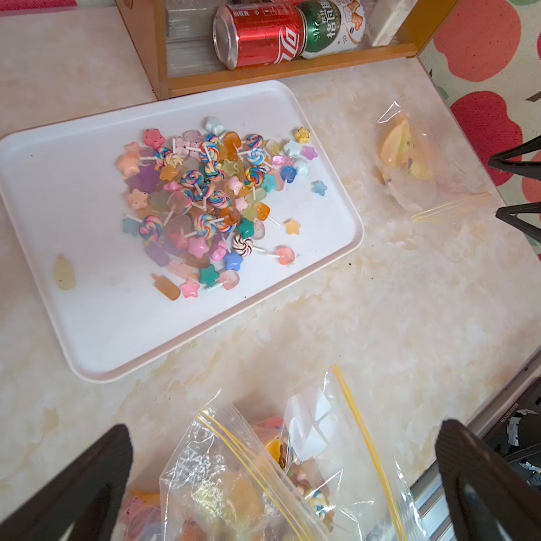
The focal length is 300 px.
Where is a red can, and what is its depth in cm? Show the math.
Pixel: (260, 32)
Edge pixels: (213, 37), (306, 33)
Span in the image = sqrt((306 - 213)^2 + (37 - 33)^2) = 93 px
True span ≈ 12.6 cm
Distance from the camera = focal length * true span / span in the image = 300 * 12.6 / 93 = 40.6 cm
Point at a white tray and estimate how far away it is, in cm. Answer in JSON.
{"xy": [119, 323], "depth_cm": 31.6}
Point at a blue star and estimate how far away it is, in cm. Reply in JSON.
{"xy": [233, 260], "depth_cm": 36.2}
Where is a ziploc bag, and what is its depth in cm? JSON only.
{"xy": [230, 497], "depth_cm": 23.0}
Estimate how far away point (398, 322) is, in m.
0.424
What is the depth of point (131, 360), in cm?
31.1
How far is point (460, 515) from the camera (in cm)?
8.4
